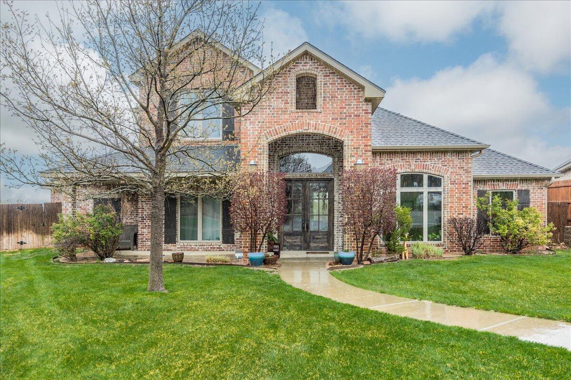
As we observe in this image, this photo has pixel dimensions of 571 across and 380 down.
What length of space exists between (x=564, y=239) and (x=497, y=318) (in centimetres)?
1261

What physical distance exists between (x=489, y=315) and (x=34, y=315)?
7204 mm

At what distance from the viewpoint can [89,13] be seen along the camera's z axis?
6055 millimetres

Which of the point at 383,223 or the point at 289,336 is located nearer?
the point at 289,336

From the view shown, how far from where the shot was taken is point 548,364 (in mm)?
3344

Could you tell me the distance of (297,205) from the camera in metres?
11.8

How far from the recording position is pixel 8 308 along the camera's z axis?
5.83m

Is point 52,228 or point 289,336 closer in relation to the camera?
point 289,336

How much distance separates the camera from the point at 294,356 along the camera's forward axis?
12.3ft

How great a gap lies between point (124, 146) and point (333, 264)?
20.7 ft

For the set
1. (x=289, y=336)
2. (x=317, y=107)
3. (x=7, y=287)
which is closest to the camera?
(x=289, y=336)

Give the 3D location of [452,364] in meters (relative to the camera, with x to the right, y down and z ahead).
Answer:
(1.72, 1.79, 3.39)

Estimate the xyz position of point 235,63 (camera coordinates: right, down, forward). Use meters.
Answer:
(-0.96, -2.41, 6.29)

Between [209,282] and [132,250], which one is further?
[132,250]

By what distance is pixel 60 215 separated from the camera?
10.7 metres

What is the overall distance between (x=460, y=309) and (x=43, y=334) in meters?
6.23

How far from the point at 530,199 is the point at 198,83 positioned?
489 inches

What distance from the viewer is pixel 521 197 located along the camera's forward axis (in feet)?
39.2

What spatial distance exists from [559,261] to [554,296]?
444 centimetres

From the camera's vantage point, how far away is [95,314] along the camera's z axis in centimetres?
531

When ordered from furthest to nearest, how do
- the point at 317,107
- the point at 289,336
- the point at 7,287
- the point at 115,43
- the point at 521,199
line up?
the point at 521,199
the point at 317,107
the point at 7,287
the point at 115,43
the point at 289,336

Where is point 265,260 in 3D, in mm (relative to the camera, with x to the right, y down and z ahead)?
(-575, 2008, 9383)

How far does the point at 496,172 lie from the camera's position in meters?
12.0
